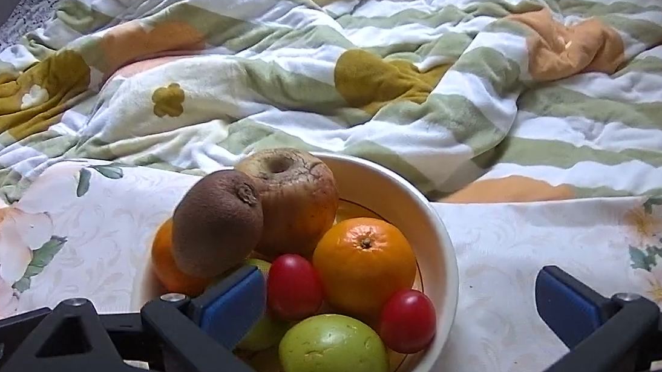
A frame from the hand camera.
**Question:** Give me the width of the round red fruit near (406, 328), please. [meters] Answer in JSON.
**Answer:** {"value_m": 0.03}

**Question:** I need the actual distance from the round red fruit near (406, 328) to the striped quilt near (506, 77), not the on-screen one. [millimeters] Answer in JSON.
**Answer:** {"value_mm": 524}

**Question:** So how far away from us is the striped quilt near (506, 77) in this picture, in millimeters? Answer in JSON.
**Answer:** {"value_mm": 662}

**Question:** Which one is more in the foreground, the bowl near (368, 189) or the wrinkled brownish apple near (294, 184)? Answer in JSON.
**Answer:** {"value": "wrinkled brownish apple"}

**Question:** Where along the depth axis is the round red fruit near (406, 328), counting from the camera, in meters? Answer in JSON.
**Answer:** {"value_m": 0.21}

